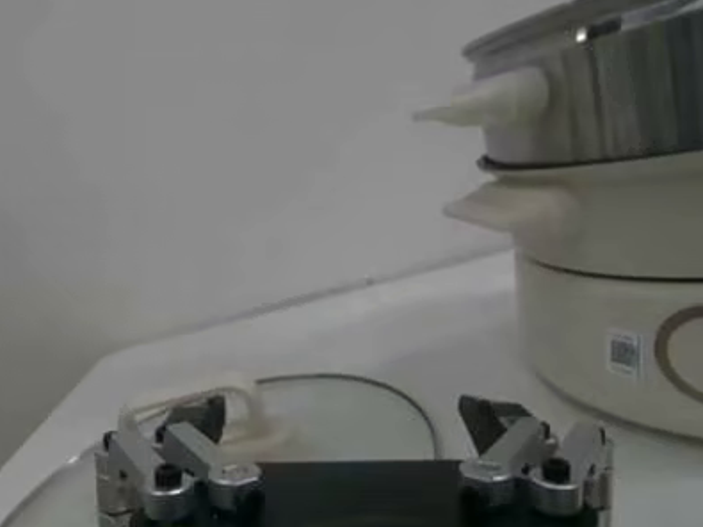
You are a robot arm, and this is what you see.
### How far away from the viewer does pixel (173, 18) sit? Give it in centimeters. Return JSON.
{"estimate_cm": 64.9}

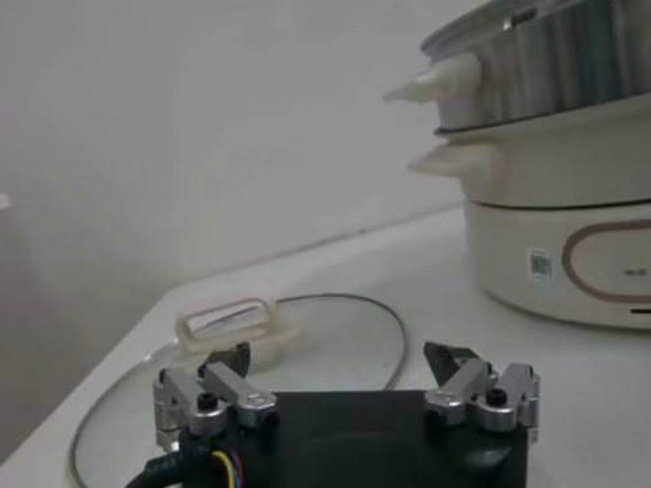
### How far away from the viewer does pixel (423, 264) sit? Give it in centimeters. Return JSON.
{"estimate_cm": 51.7}

